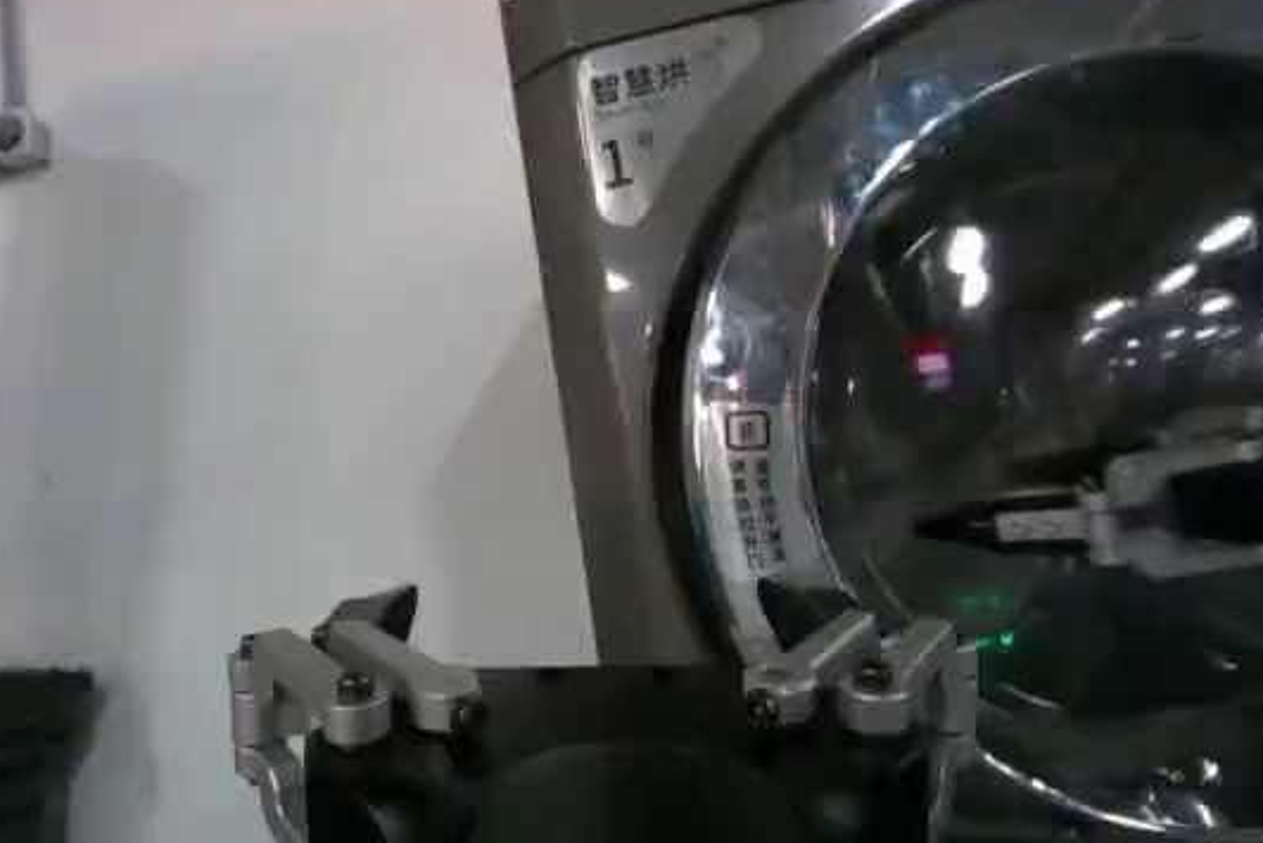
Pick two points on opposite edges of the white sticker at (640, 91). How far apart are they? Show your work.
Real size ≈ 8.8 cm
Opposite edges: (588, 55), (693, 128)
Size in pixels = sqrt((693 - 588)^2 + (128 - 55)^2) = 128 px
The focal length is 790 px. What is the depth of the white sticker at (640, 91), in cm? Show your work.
Distance from the camera = focal length * real size / size in pixels = 790 * 8.8 / 128 = 54.3 cm
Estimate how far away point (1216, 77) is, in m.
0.457
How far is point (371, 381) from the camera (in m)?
1.319
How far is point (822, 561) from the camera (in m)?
0.434
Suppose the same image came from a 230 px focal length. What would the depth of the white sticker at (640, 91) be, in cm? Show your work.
Distance from the camera = focal length * real size / size in pixels = 230 * 8.8 / 128 = 15.8 cm
